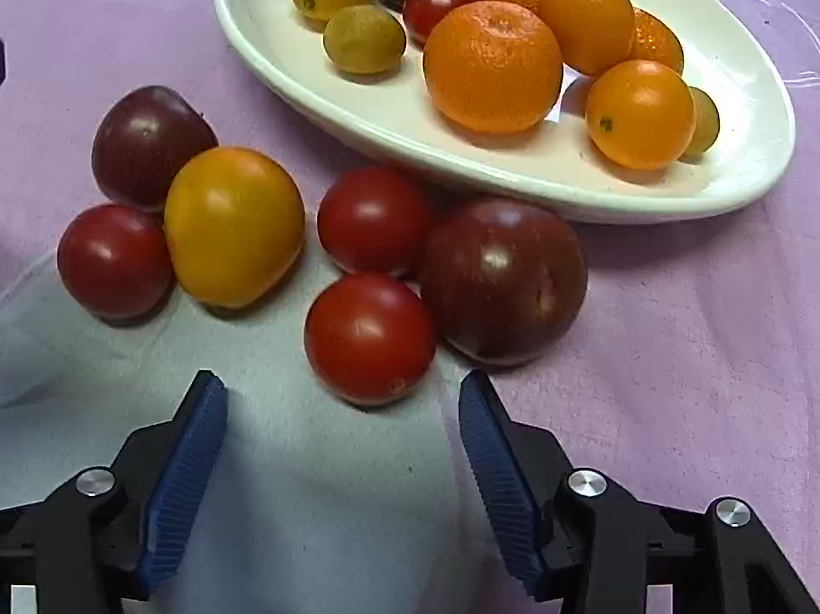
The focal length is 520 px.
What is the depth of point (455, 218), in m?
0.118
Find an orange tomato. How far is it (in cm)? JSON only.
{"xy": [584, 5], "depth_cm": 14.7}
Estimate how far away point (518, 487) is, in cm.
7.7
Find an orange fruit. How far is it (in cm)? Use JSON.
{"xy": [494, 63], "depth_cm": 14.6}
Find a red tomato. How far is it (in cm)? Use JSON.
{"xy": [366, 331], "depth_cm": 11.1}
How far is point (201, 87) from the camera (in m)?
0.195
